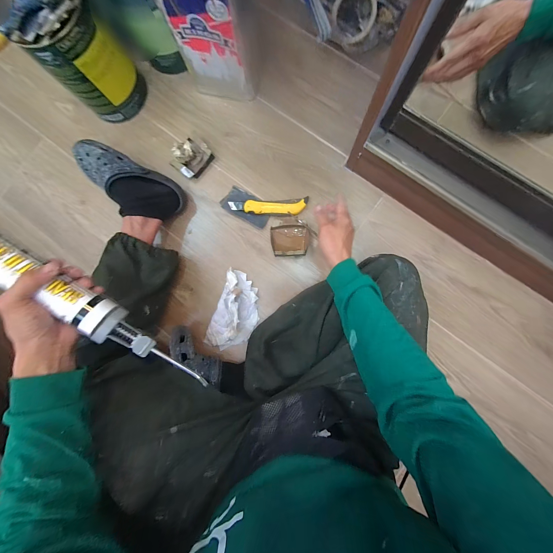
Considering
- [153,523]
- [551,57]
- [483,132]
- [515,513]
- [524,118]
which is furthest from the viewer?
[483,132]

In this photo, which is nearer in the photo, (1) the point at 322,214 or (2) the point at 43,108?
(1) the point at 322,214

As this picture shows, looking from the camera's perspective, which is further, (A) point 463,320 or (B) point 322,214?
(A) point 463,320

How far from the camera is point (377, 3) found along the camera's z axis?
1.720 feet

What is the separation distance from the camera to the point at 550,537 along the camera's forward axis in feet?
0.65

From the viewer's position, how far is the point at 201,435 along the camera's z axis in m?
0.42

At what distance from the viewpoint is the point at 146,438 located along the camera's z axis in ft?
1.30

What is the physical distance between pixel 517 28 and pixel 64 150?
1.00 m

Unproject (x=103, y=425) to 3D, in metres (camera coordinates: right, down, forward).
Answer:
(-0.272, 0.233, 0.381)

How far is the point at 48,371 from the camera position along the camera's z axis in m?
0.29

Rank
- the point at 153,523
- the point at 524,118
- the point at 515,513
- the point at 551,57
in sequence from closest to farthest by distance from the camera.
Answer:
the point at 515,513
the point at 153,523
the point at 551,57
the point at 524,118

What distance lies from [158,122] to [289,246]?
0.46m

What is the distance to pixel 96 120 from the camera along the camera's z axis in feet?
2.12

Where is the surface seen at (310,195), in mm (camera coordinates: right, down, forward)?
(82, -195, 585)

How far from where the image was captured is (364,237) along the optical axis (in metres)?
0.57

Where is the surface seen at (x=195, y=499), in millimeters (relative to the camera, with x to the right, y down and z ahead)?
(-127, 348, 378)

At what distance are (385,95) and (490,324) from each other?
1.741ft

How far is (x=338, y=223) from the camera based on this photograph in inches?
16.81

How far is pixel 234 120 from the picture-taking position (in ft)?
1.99

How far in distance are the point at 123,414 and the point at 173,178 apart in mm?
508

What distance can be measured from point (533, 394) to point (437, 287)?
1.012 ft

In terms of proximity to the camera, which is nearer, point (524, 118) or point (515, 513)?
point (515, 513)

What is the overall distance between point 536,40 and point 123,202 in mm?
850
